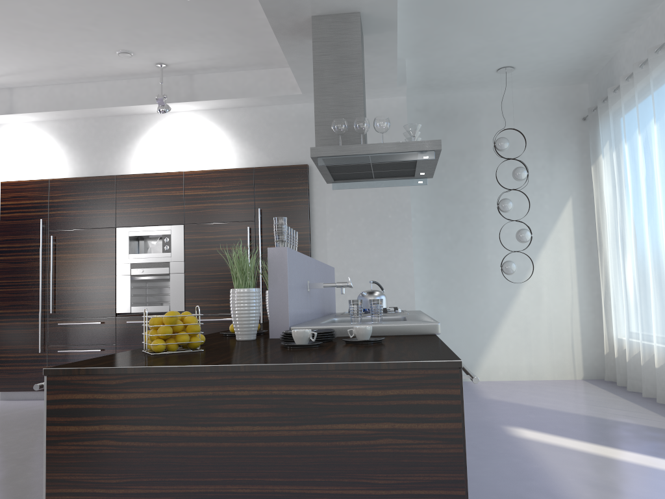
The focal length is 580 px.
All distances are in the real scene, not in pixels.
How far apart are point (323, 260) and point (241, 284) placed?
3.52 m

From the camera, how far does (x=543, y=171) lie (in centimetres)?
691

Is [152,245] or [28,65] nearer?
[28,65]

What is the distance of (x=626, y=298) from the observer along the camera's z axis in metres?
5.77

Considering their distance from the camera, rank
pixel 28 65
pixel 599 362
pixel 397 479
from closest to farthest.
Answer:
pixel 397 479, pixel 28 65, pixel 599 362

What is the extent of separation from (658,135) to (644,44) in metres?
1.03

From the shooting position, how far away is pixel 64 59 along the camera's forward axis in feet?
18.9

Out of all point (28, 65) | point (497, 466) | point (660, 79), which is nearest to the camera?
point (497, 466)

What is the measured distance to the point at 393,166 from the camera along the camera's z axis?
448cm

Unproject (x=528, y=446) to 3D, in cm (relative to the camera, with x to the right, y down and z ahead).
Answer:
(133, 133, 390)

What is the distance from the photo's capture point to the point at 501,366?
6.79 meters

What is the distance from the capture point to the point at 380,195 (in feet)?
20.5

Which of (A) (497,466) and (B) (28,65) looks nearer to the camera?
(A) (497,466)

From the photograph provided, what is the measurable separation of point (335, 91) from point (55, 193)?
3.93 meters

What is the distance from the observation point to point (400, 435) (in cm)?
166

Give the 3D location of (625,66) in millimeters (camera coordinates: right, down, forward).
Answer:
(2962, -1847, 5818)

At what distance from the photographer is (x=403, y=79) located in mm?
6002

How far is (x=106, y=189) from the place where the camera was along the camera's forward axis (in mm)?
6519

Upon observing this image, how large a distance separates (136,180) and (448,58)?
3.66m

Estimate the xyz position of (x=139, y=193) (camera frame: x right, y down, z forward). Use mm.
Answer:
(-2171, -624, 6472)

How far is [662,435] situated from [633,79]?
3.35 metres

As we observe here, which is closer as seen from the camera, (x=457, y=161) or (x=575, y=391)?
(x=575, y=391)

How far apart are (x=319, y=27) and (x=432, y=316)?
3.77 m
